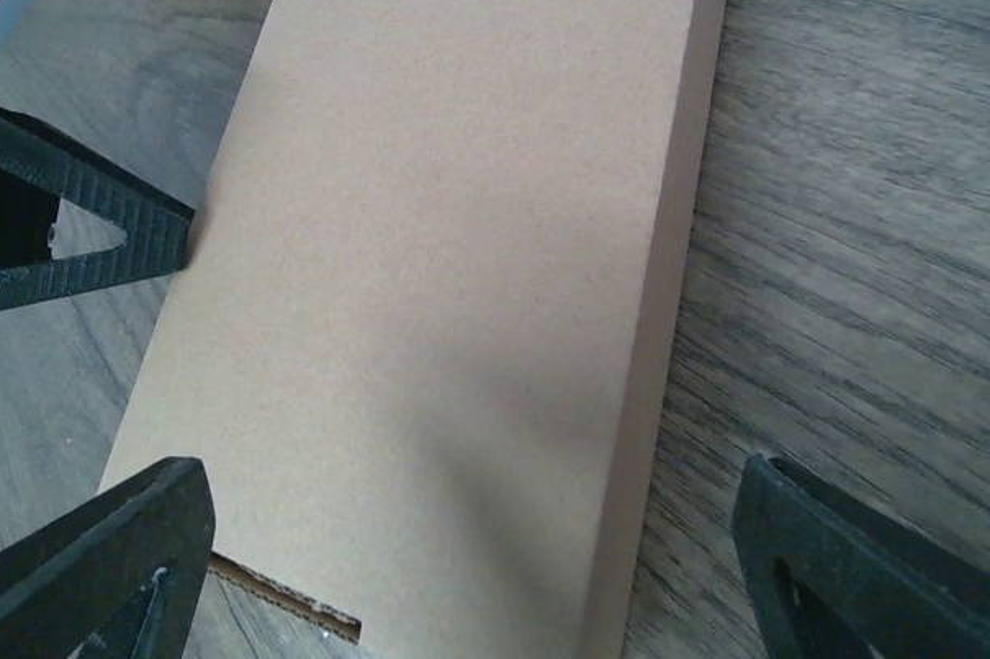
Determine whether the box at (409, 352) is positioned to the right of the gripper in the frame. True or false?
false
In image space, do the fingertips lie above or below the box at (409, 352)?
below
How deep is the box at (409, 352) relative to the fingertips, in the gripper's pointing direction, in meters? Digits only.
0.044
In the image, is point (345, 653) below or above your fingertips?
below
